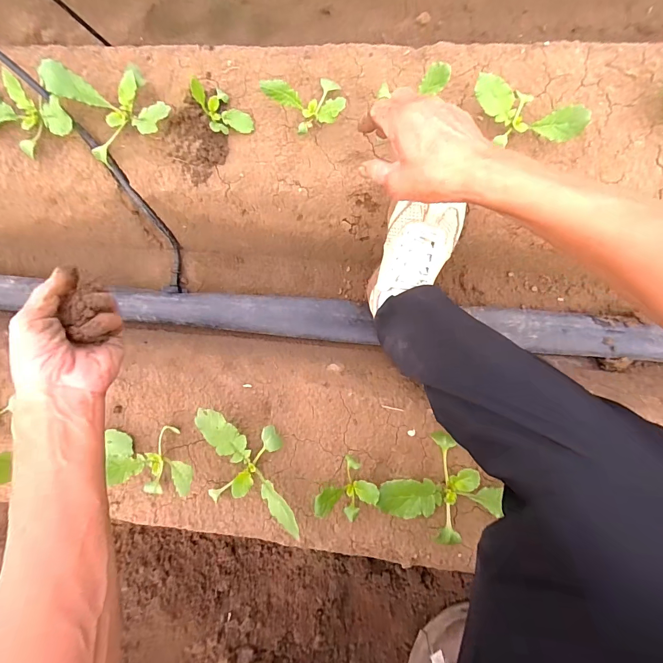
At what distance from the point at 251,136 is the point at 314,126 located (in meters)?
0.092

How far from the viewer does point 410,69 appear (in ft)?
1.613

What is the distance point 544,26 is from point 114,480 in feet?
3.140

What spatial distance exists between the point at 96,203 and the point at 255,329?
12.81 inches

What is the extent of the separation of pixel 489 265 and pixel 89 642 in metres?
0.631

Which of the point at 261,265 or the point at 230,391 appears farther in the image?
the point at 261,265

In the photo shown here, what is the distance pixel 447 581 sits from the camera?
22.91 inches

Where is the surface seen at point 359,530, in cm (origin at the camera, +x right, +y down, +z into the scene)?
(3.7, 26.6, 47.8)

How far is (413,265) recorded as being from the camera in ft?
1.597

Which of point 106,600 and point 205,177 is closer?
point 106,600

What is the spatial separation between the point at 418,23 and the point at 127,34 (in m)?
0.561

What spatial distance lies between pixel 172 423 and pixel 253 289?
27.2 cm

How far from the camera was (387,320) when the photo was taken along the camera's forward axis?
50.4cm

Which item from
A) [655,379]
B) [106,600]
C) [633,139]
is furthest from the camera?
[655,379]

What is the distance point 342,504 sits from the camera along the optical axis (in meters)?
0.478

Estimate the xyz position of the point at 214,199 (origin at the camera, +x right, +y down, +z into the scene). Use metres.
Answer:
(-0.178, -0.199, 0.541)

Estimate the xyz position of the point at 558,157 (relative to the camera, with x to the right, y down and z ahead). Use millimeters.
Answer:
(296, -227, 465)

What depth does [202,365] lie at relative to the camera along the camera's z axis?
54.4 centimetres

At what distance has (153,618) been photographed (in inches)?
23.88

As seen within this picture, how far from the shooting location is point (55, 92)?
47.2 cm

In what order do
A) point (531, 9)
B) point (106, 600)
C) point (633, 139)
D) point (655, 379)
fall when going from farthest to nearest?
point (531, 9)
point (655, 379)
point (633, 139)
point (106, 600)

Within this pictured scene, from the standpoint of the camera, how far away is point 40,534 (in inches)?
9.81

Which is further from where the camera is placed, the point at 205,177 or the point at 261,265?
the point at 261,265
